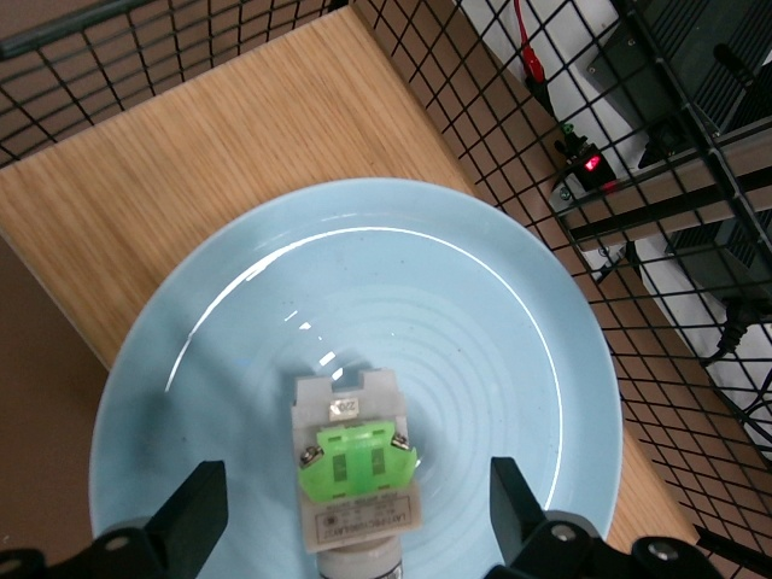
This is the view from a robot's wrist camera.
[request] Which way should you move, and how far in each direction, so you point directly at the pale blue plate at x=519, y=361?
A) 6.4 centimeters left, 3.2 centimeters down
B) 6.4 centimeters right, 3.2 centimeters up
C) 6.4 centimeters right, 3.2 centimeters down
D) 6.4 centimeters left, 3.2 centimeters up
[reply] B
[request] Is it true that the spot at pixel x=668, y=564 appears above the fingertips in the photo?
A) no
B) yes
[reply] A
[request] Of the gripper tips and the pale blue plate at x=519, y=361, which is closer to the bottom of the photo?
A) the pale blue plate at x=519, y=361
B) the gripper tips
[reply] B
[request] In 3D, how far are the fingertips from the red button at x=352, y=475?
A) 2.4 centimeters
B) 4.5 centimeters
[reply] A
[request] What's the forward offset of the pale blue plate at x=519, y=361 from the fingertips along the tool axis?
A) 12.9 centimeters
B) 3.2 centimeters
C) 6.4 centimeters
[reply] B
